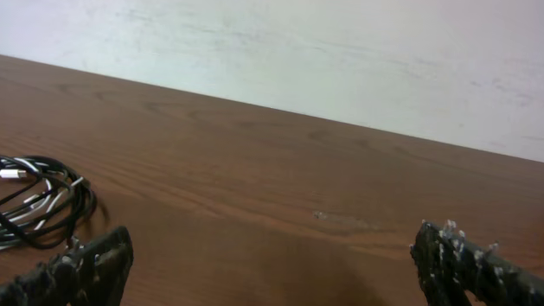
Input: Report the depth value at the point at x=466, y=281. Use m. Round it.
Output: About 0.07 metres.
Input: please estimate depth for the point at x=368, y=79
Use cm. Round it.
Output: Looks like 55 centimetres.
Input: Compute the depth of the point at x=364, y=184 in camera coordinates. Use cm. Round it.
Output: Approximately 42 centimetres.
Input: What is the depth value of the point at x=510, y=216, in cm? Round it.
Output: I'd estimate 40 centimetres.
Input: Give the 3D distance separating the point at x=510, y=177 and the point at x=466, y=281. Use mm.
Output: The distance is about 558 millimetres.
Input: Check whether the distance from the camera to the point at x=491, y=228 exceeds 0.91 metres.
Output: No
